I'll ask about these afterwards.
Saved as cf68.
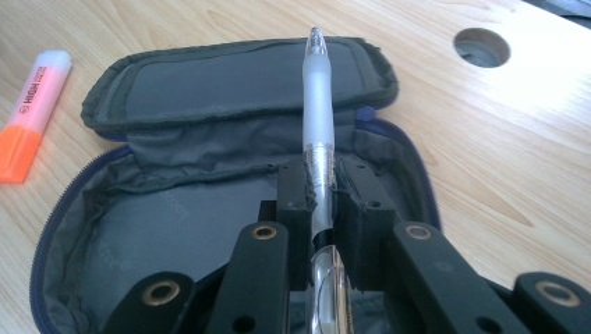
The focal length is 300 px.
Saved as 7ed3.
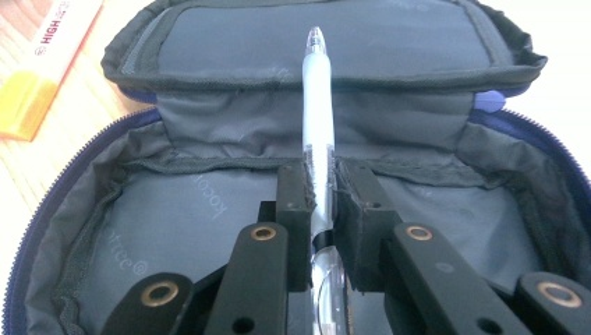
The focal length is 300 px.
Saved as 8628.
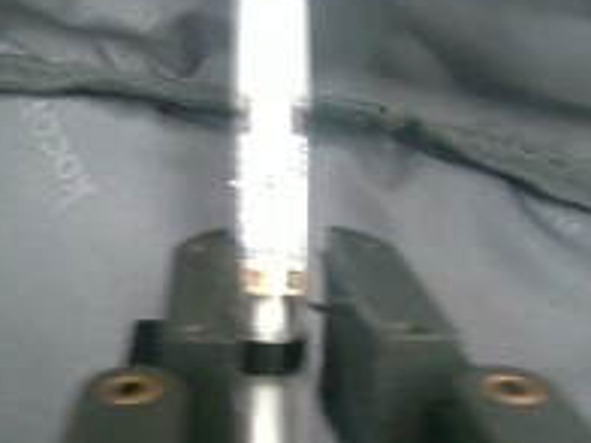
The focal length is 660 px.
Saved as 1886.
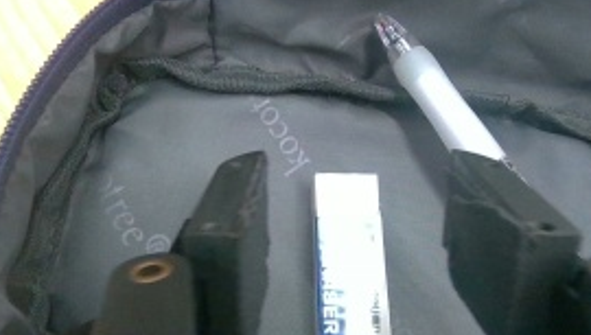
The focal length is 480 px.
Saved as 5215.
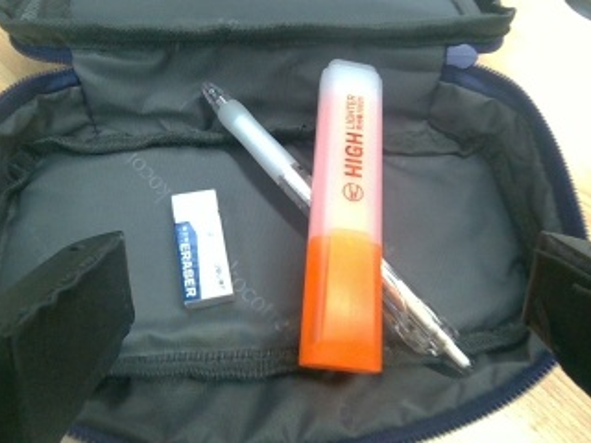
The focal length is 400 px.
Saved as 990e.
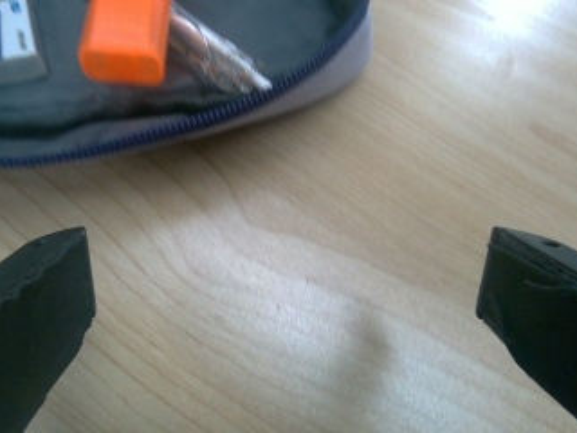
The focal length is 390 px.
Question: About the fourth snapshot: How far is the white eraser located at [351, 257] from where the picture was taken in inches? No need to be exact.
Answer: roughly 5 inches

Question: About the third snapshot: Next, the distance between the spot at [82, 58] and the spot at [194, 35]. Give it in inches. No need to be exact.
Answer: roughly 1 inch

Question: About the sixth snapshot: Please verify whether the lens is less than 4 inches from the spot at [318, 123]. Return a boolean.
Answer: false

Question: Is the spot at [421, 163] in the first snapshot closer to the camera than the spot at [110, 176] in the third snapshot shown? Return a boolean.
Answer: false

